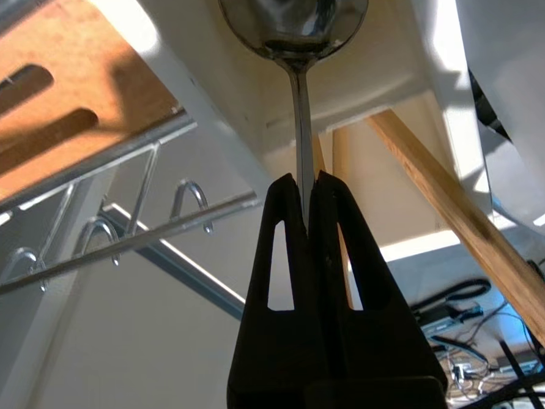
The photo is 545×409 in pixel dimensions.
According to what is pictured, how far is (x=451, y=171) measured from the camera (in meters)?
0.155

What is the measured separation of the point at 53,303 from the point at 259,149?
29.8 centimetres

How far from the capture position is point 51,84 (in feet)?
0.423

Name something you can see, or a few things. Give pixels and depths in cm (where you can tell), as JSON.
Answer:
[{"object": "spoon", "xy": [293, 19]}, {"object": "white cup", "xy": [375, 86]}, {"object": "chopstick", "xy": [496, 258], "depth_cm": 13.3}]

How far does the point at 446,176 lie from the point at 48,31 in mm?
145

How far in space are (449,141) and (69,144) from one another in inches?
5.48

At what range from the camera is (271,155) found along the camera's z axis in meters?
0.152

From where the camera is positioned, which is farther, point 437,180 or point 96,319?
point 96,319

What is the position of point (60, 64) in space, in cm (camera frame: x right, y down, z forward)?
(-6.5, -4.3, 12.3)

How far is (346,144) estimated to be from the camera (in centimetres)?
22.0

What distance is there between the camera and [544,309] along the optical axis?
11.9 centimetres

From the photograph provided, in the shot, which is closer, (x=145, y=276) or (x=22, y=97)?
(x=22, y=97)

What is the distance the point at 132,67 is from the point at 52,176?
0.199 ft

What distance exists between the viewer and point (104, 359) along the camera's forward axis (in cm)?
37.9

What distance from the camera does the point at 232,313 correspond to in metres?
0.578

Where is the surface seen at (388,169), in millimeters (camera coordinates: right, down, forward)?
(58, -17, 197)

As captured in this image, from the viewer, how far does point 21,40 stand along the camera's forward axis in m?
0.115

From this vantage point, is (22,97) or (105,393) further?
(105,393)
